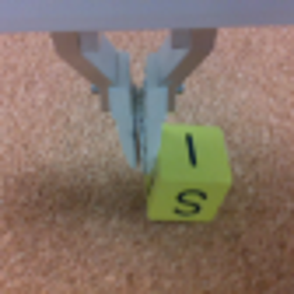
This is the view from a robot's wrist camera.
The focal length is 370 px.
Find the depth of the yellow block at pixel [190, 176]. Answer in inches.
6.4 in
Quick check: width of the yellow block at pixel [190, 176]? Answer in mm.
33 mm
